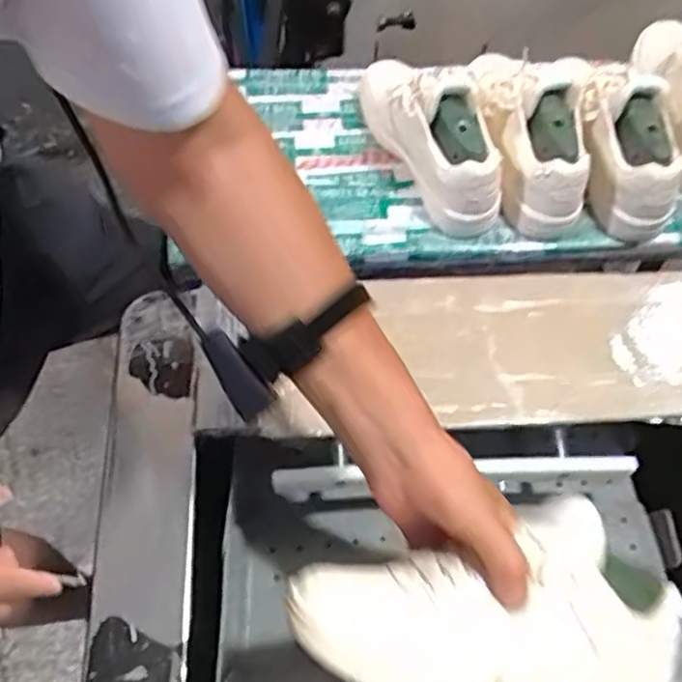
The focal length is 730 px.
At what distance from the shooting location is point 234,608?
63.2 centimetres

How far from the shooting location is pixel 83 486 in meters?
1.418

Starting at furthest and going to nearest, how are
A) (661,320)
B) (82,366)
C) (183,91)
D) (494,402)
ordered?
(82,366) → (661,320) → (494,402) → (183,91)

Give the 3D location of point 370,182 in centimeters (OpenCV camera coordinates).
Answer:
(3.6, -19.5, 89.2)

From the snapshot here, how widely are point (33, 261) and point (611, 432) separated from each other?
0.586 metres

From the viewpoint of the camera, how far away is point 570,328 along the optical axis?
0.757 meters

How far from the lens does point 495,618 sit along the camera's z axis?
17.94 inches

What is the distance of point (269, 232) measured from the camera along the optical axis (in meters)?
0.455

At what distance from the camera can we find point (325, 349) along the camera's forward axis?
1.581ft

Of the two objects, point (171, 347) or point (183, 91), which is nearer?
point (183, 91)

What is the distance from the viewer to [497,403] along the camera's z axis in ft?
2.113

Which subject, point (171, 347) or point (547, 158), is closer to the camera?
point (171, 347)

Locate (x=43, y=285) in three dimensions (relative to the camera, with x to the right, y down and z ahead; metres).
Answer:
(-0.278, -0.052, 0.678)

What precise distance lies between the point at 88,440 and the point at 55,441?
65 mm

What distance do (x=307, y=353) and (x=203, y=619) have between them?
0.242m

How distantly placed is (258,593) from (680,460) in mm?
403

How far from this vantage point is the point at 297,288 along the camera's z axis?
1.531ft

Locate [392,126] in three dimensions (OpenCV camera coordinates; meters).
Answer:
(0.062, -0.256, 0.865)

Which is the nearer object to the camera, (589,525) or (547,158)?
(589,525)

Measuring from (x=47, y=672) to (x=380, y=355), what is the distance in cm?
107.6

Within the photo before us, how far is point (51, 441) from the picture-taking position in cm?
147.0

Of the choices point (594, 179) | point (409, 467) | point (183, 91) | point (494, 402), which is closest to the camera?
point (183, 91)

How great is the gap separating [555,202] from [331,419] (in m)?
0.459
